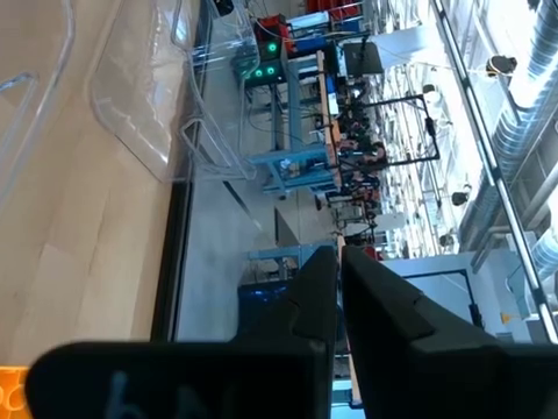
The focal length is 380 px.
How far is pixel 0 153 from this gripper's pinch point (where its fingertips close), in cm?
25.1

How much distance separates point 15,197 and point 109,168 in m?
0.108

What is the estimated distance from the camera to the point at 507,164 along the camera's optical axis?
11.975ft

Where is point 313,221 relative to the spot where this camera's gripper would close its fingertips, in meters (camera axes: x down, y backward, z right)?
(0.133, -4.550, 0.416)

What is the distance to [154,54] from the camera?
47.1cm

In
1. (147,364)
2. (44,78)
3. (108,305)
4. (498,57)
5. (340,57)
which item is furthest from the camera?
(340,57)

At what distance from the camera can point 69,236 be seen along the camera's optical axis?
0.300 metres

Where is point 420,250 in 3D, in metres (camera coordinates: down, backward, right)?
(0.474, -4.243, 1.630)

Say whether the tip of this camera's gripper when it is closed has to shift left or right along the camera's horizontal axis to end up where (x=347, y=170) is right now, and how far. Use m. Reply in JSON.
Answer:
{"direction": "right", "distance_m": 0.629}

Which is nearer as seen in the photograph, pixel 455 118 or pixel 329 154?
pixel 329 154

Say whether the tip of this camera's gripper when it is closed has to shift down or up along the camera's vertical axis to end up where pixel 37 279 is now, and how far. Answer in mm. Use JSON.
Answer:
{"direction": "down", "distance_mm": 31}

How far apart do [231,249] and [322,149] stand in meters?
1.255

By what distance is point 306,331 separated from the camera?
0.062m

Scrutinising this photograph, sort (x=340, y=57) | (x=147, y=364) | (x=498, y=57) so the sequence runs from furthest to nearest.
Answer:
(x=340, y=57) > (x=498, y=57) > (x=147, y=364)

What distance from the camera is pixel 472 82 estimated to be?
4000mm

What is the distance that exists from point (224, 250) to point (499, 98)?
10.010 ft

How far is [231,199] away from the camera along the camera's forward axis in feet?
10.113

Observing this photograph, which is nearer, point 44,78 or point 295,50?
point 44,78

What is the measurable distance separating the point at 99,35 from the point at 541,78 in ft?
11.662

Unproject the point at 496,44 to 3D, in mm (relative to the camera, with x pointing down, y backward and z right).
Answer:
(-1584, -3467, 2101)

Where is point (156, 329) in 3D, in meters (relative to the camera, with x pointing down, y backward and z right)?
(0.123, -0.390, -0.125)

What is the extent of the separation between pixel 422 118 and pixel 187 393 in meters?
4.509

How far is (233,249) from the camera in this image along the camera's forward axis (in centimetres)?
295.6

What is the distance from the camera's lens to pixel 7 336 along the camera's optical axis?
23.9 cm

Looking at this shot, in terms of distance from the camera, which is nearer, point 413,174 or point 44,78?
point 44,78

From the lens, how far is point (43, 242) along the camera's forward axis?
27.5cm

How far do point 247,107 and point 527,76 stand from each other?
8.656 feet
